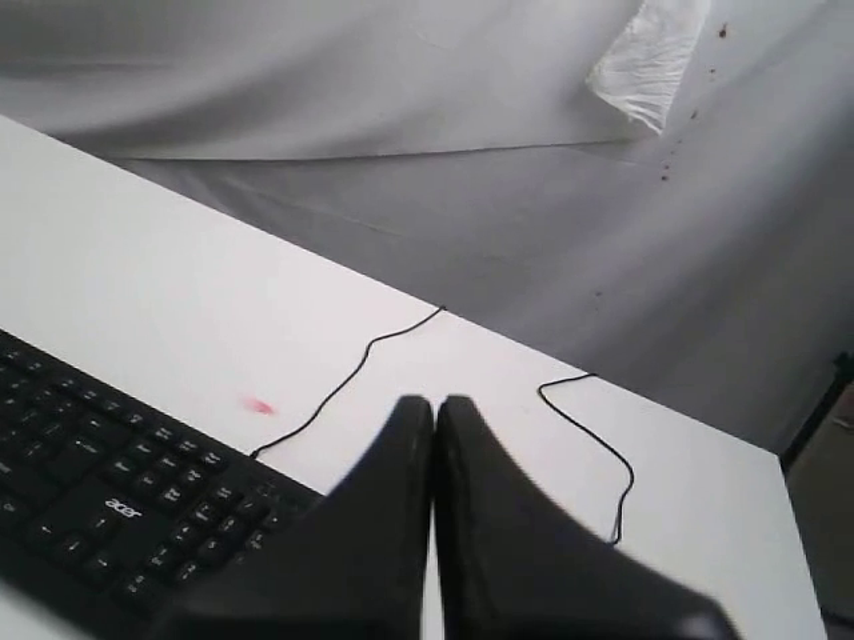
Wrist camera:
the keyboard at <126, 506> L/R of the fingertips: left
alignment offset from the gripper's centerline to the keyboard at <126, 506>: 17 cm left, 18 cm down
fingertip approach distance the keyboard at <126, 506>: 22 cm
